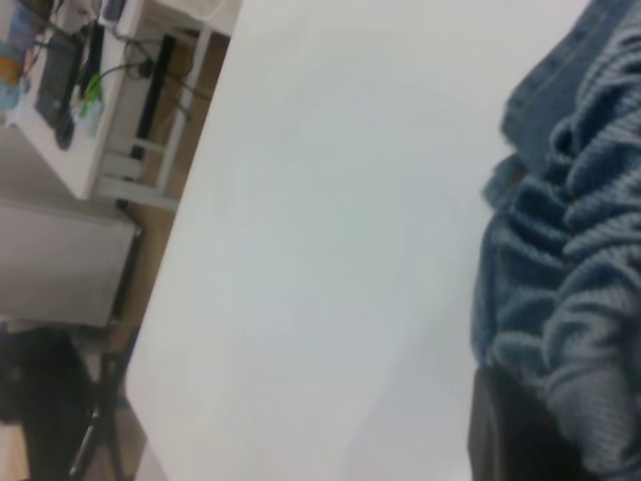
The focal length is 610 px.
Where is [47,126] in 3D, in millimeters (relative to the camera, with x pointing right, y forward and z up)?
(-823, 1889, 368)

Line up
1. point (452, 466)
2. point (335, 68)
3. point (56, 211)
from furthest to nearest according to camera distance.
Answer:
point (56, 211), point (335, 68), point (452, 466)

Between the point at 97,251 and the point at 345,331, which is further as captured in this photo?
the point at 97,251

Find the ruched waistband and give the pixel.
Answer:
[581, 251]

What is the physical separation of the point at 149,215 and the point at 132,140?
40.3cm

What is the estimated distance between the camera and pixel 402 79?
441mm

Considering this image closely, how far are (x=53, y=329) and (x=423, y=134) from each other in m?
2.768

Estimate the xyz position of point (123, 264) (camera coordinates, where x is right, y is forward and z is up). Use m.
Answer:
(-1.000, 3.190, -0.093)

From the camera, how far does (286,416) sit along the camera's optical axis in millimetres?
487

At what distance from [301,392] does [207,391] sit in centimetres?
15.7

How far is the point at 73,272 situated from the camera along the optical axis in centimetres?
307.5

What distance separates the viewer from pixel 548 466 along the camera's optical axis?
0.088 meters

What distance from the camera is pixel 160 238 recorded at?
9.967ft

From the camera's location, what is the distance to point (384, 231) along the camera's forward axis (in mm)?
430

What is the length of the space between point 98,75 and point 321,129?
118.7 cm

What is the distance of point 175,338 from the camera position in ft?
2.210

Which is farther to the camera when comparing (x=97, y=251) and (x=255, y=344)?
(x=97, y=251)

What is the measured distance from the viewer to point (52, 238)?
2953 millimetres
